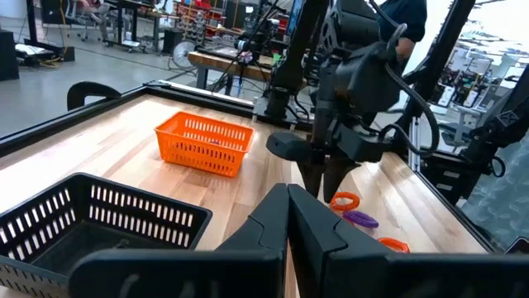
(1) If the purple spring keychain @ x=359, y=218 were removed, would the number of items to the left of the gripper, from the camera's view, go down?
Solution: No.
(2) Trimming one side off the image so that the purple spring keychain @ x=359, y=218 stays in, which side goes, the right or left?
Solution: Left.
